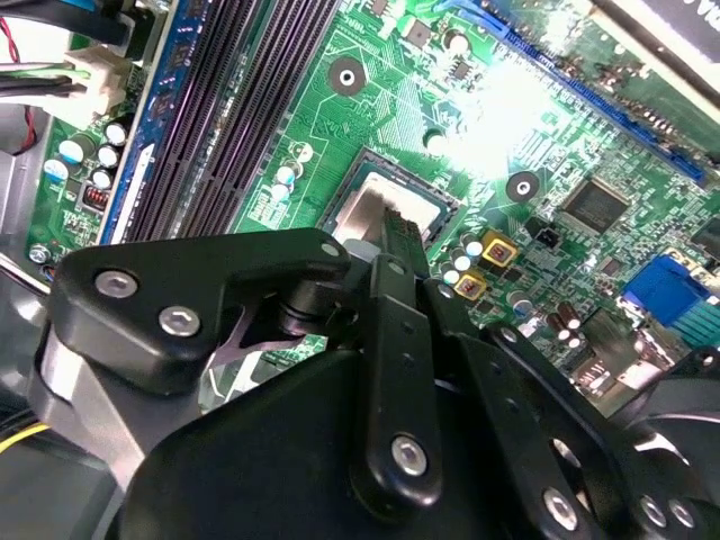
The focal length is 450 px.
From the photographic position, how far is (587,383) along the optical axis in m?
0.21

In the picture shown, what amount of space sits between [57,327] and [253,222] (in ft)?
0.35

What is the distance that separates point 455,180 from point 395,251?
0.144 ft

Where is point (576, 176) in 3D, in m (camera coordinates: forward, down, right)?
(0.164, -0.034, 0.081)

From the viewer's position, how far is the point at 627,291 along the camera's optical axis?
0.19 meters

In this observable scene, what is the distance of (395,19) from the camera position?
13.7 cm

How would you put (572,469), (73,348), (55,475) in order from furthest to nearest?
(55,475)
(572,469)
(73,348)

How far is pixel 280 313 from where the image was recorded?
0.11m

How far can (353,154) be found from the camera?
6.26 inches

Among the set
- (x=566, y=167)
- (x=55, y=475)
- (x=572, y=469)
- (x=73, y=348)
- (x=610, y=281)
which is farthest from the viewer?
(x=55, y=475)

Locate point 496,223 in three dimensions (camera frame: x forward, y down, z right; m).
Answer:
(0.173, -0.017, 0.054)

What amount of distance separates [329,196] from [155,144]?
6.1 centimetres

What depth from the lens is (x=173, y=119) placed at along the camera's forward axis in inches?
5.73

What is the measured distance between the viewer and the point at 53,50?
14.3 cm

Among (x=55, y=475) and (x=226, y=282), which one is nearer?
(x=226, y=282)

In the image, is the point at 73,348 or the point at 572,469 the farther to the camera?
the point at 572,469

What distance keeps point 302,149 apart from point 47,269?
0.12 metres

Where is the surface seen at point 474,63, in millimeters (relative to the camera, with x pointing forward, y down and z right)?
(144, -66, 37)

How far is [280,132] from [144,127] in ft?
0.15

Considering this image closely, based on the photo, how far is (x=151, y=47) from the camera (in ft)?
0.44

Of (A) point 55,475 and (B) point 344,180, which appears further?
(A) point 55,475

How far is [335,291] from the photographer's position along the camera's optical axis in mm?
110

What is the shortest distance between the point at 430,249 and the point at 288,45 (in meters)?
0.09
